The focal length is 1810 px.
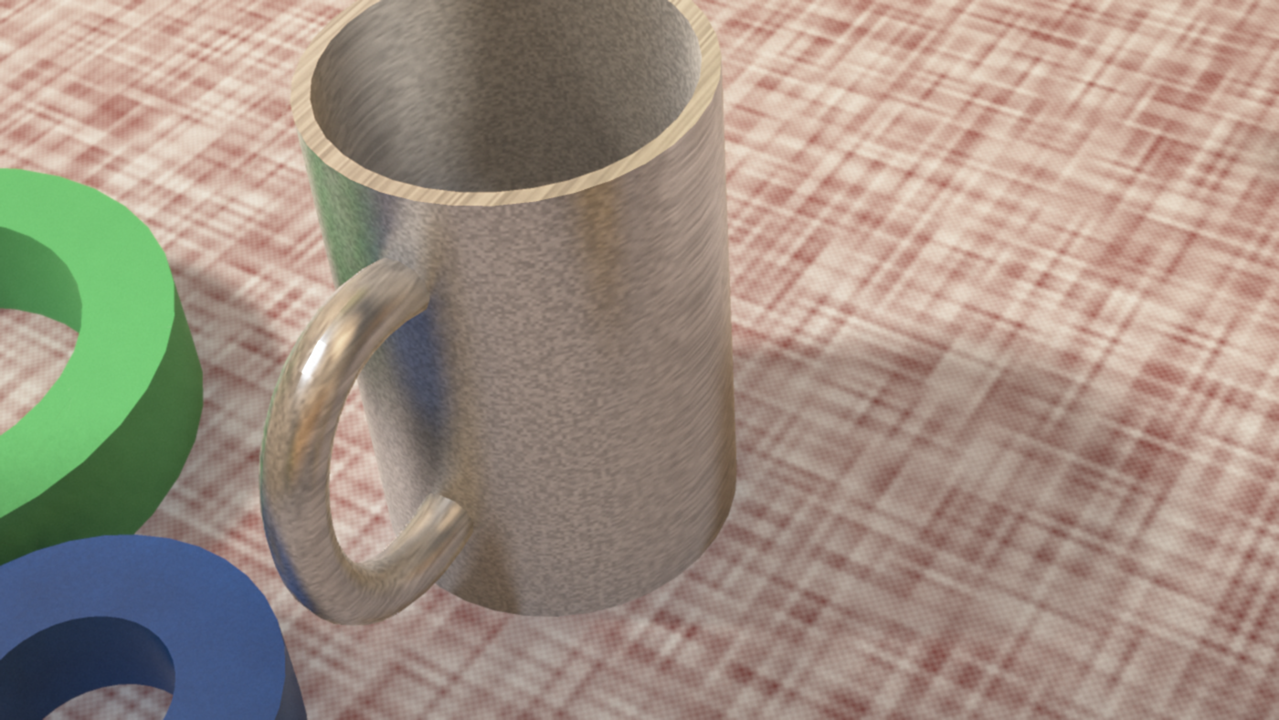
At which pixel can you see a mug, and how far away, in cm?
[512,304], 26.4 cm

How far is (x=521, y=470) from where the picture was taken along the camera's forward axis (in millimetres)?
290

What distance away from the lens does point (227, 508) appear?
0.339 meters

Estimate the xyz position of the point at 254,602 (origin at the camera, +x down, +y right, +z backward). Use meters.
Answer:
(0.040, -0.063, -0.298)

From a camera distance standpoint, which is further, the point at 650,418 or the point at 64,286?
the point at 64,286

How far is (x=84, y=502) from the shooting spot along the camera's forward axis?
1.053ft

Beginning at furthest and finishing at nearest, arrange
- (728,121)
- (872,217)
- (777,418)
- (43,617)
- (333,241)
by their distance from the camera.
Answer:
(728,121)
(872,217)
(777,418)
(43,617)
(333,241)

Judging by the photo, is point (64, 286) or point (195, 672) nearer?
point (195, 672)

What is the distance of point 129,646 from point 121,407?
4.6cm

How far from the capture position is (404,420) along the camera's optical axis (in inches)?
11.50

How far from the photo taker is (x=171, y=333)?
0.340 m

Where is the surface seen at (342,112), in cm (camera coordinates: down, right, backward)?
(-4.0, -4.8, -29.1)

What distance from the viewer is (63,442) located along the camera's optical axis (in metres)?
0.320

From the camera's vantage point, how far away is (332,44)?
0.932 feet

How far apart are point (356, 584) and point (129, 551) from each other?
0.055 metres

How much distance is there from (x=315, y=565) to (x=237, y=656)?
0.037m

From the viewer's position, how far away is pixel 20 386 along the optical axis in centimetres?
36.6

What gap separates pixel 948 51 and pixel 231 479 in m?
0.198
